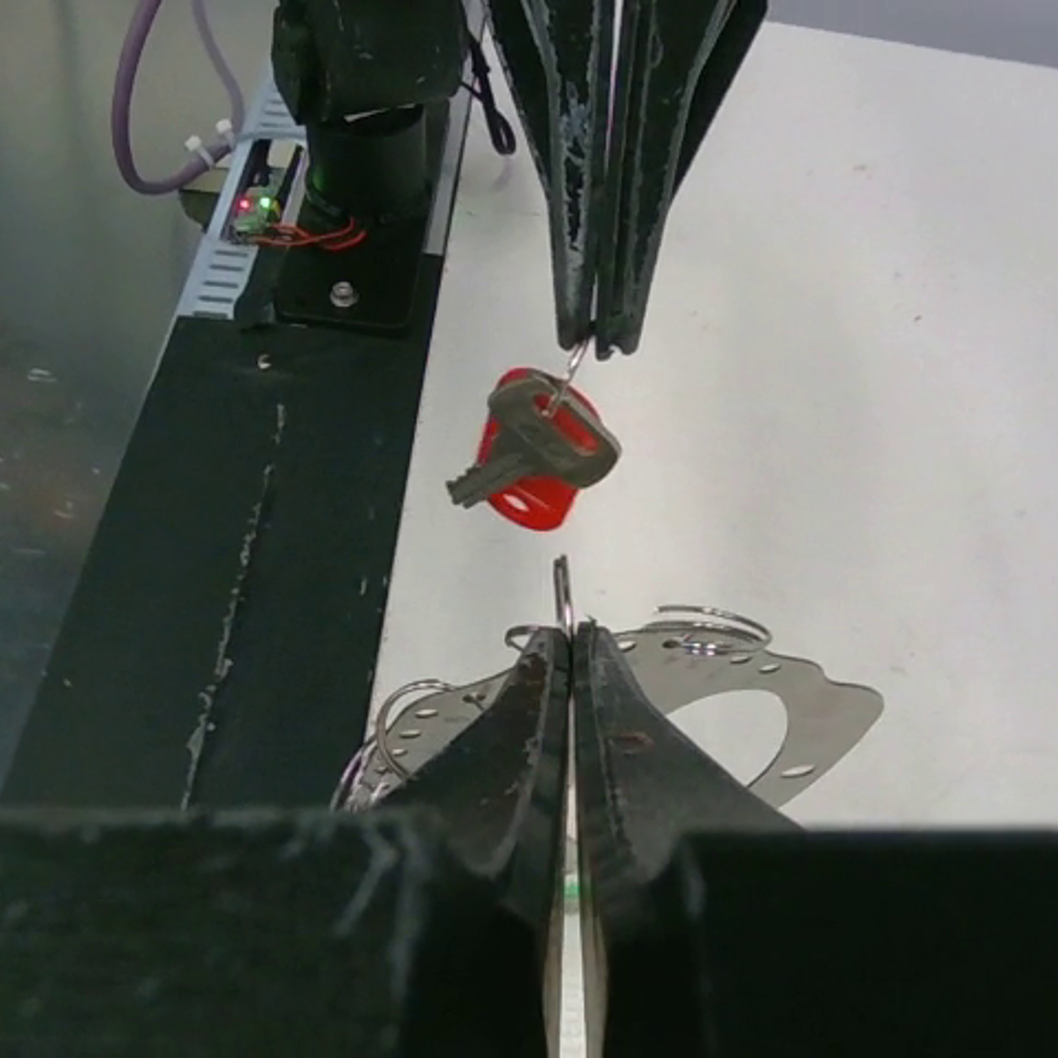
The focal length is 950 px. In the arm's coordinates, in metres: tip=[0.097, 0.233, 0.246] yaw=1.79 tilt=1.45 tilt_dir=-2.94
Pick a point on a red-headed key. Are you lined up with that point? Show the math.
Red-headed key: at (543, 452)
Spot straight below the gripper: (499, 927)
Error right in the image ≈ -0.006 m, ignoring height (the point only appears right of the landing spot because of the viewpoint)
Error up in the image ≈ 0.034 m
Image right, in the arm's axes = (cos(yaw), sin(yaw)) = (cos(1.79), sin(1.79)) = (-0.217, 0.976)
Image up, in the arm's axes = (-sin(yaw), cos(yaw)) = (-0.976, -0.217)
Move = error right × image right + error up × image up = -0.006 × (-0.217, 0.976) + 0.034 × (-0.976, -0.217) = (-0.032, -0.013) m
New position = tip + move = (0.097, 0.233) + (-0.032, -0.013) = (0.065, 0.220) m
Distance to move = √((-0.032)² + (-0.013)²) = 0.035 m
Lined up (within 0.02 m)? 0.035 ≥ 0.02, so no
